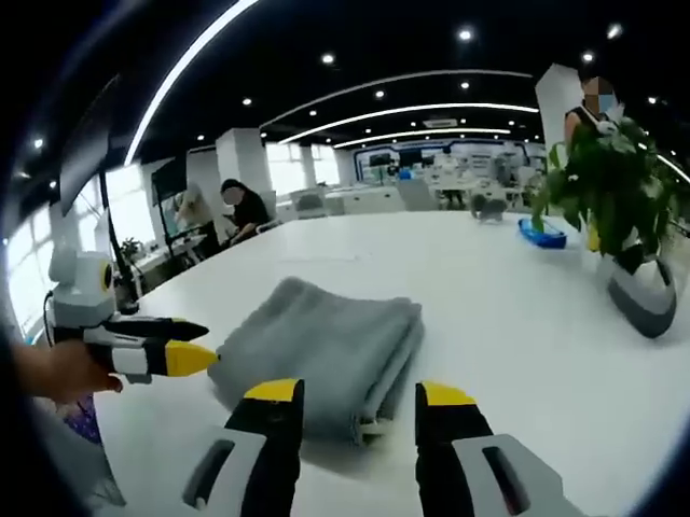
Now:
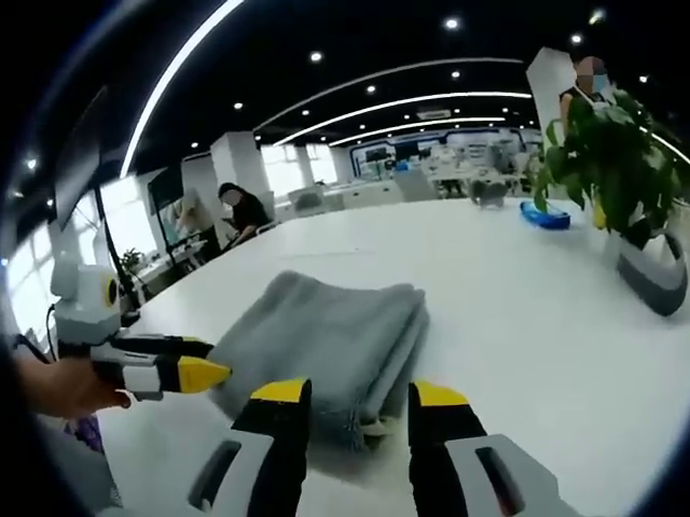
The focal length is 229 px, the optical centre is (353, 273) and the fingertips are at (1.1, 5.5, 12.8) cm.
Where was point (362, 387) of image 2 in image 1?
[361, 390]
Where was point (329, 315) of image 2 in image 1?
[334, 323]
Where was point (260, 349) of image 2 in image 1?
[267, 352]
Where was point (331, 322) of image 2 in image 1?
[334, 330]
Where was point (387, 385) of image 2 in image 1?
[384, 389]
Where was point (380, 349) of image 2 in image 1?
[378, 357]
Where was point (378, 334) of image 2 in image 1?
[377, 343]
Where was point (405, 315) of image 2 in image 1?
[402, 327]
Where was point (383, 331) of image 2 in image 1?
[382, 341]
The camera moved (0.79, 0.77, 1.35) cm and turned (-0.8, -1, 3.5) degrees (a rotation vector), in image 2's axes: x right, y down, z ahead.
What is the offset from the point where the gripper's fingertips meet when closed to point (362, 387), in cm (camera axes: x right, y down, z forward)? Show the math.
In image 1: (361, 390)
Lens distortion: too large to triangulate
Depth by eye ≈ 12.9 cm
Right of the camera ≈ 0.5 cm
Down from the camera ≈ 7.0 cm
Offset = (right, down, depth) - fingertips = (0.5, 7.0, 12.9) - (1.1, 5.5, 12.8) = (-0.6, 1.5, 0.1) cm
Is that point where the fingertips would close? maybe
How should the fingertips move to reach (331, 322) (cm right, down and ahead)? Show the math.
In image 1: (334, 330)
Lens distortion: small
Without the rotation = (334, 330) rotated by (0.8, 1, -3.5) degrees = (341, 327)
Parallax in x = 341 - 331 = 10 px
Pixels from centre = 341 - 353 = -12 px
Depth = (focal length · move right - pixels from centre · move ahead) / parallax = (229 · 0.79 - (-12) · 1.35) / 10 = (180.91 - (-16.2)) / 10 = 197.11 / 10 = 19.7 cm
Right of the camera = (x - centre x) · depth / focal length = (331 - 353) · 19.7 / 229 = -1.9 cm
Down from the camera = (y - centre y) · depth / focal length = (322 - 273) · 19.7 / 229 = 4.2 cm
Offset = (right, down, depth) - fingertips = (-1.9, 4.2, 19.7) - (1.1, 5.5, 12.8) = (-3.0, -1.3, 6.9) cm
Is that point where the fingertips would close? no
